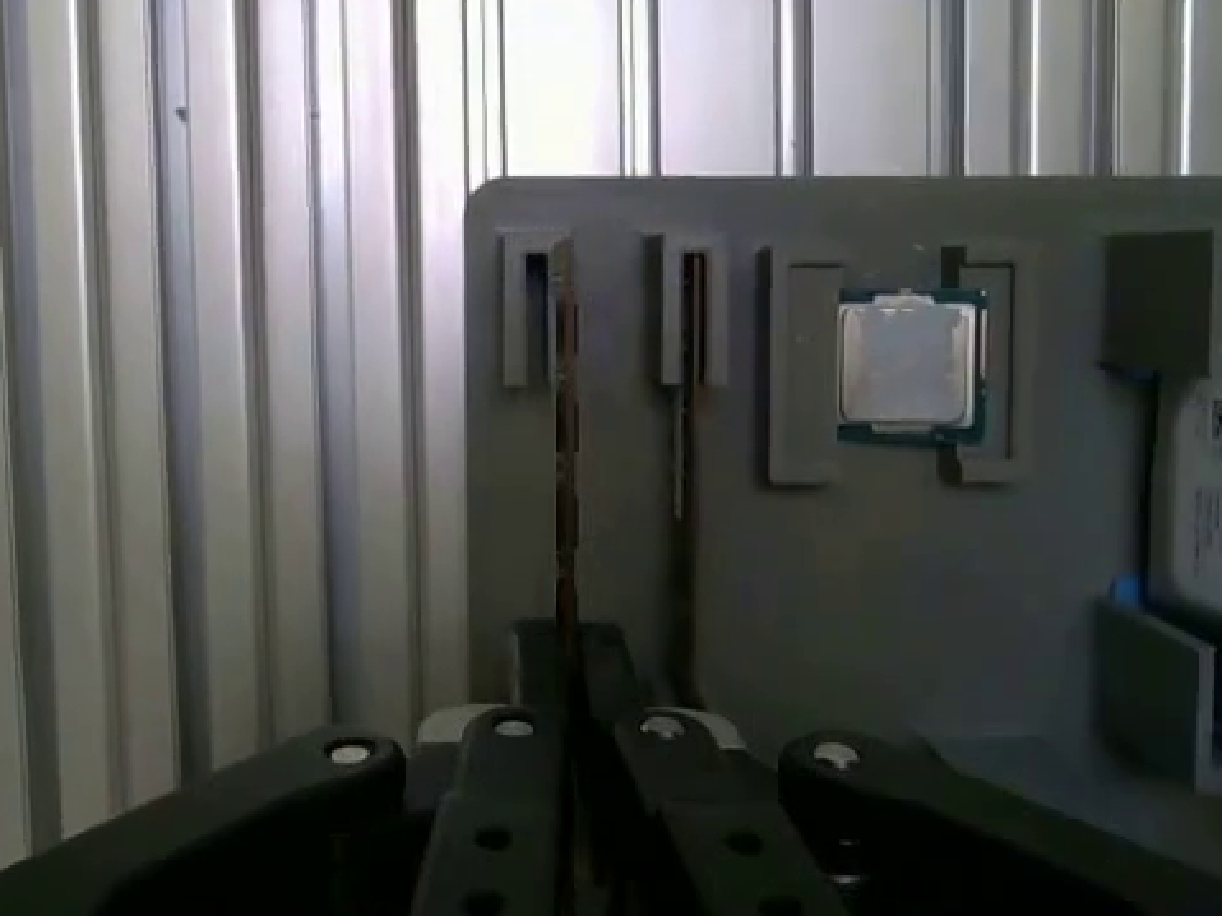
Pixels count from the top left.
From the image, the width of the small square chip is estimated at three centimetres.
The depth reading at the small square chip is twenty-four centimetres.
